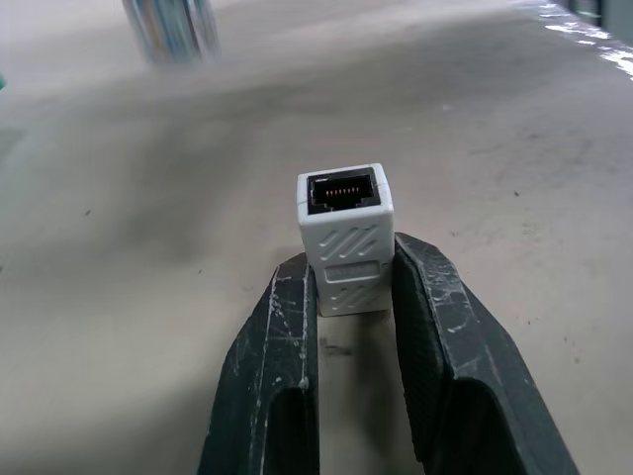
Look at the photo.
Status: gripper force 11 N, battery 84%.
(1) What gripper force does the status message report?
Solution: The status message reports a gripper force of 11 N.
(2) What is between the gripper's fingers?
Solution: A white Ethernet coupler
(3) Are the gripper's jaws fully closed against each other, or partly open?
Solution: Partly open
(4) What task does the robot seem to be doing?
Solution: It seems to be picking up or handling a small network connector.
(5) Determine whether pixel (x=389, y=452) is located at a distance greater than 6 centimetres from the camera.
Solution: Yes
